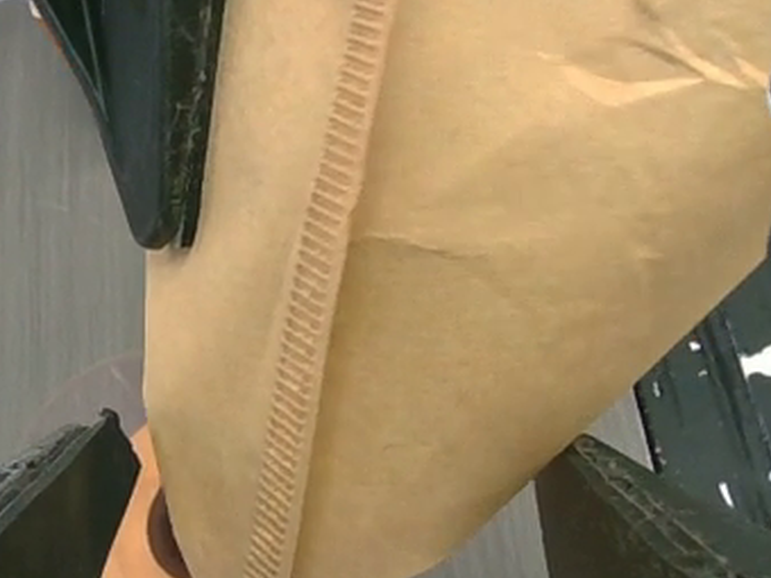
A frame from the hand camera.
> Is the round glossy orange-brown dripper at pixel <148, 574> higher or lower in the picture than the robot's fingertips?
lower
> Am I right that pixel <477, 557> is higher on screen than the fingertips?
no
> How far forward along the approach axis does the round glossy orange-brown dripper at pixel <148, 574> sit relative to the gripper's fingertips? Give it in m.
around 0.095 metres
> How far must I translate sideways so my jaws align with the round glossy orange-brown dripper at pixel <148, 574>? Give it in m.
left by 0.087 metres
